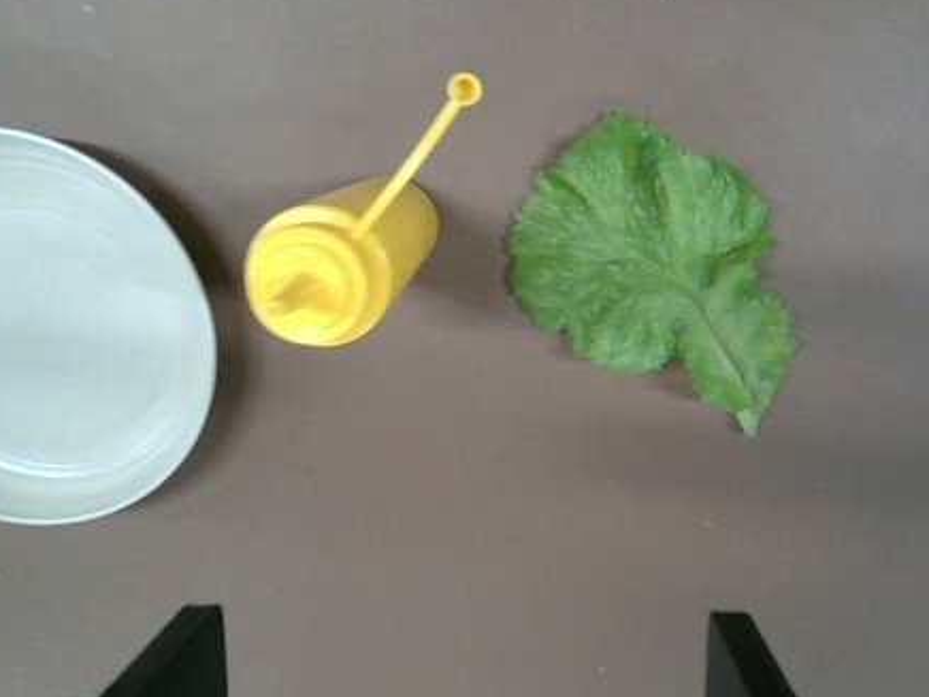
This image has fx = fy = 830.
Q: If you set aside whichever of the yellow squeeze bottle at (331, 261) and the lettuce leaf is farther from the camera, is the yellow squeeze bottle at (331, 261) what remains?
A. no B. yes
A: B
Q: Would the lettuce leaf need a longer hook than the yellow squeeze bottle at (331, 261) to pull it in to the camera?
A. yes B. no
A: A
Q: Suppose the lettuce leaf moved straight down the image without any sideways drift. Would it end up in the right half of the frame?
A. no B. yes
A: B
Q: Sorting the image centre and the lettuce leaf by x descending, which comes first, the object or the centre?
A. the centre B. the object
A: B
